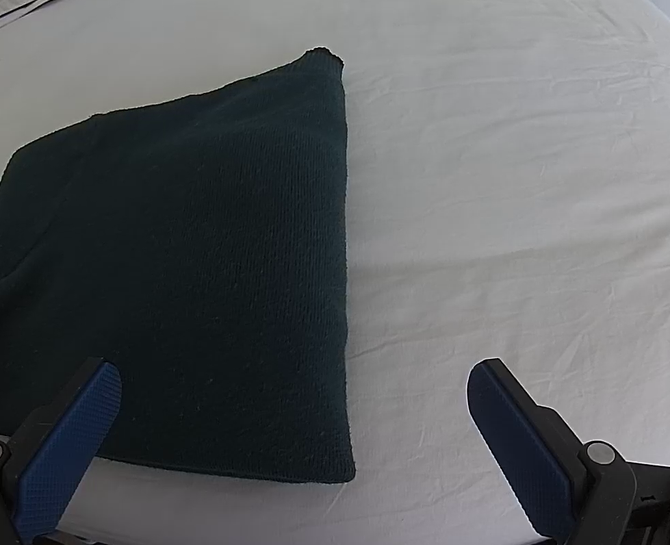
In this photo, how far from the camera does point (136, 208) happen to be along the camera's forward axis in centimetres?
24.8

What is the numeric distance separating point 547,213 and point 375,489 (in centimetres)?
22.6

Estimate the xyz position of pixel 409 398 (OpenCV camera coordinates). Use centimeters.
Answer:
(4.2, 7.0, 22.7)

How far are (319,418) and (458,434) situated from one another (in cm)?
8.0

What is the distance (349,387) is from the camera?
23.1cm

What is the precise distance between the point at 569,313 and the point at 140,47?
525mm

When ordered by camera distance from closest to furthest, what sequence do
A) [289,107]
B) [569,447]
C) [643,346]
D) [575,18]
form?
1. [569,447]
2. [643,346]
3. [289,107]
4. [575,18]

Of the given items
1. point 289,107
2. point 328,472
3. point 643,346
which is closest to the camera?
point 328,472

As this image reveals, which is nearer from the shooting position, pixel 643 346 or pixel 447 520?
pixel 447 520

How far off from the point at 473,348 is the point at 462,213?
0.324 ft

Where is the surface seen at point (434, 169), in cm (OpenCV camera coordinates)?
(7.7, -7.7, 30.9)

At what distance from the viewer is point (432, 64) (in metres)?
0.369

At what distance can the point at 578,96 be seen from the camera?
0.350 meters

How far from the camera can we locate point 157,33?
1.448 ft

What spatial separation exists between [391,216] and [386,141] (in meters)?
0.073

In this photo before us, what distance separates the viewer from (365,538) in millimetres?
188

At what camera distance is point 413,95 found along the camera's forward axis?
34.9 cm

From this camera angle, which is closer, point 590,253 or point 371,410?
point 371,410

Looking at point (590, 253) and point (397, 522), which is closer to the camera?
point (397, 522)

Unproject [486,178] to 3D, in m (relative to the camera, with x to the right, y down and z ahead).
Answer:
(0.117, -0.070, 0.305)

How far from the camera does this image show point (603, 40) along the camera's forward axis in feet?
1.341

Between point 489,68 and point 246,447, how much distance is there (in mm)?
388

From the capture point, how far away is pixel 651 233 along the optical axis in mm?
278
